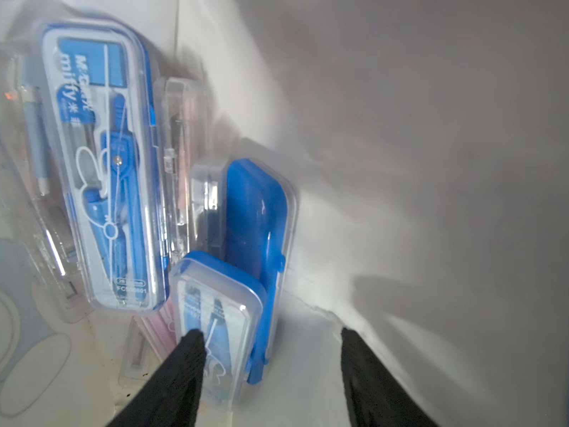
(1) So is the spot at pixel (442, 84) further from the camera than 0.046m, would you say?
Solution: Yep.
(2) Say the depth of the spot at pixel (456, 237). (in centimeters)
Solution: Approximately 9.0cm.
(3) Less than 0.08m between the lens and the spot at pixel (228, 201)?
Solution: Nope.
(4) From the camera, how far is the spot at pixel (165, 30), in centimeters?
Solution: Approximately 12.0cm.
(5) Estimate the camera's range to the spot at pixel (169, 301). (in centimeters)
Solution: Approximately 16.7cm.
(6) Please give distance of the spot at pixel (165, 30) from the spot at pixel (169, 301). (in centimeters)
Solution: Approximately 15.6cm.
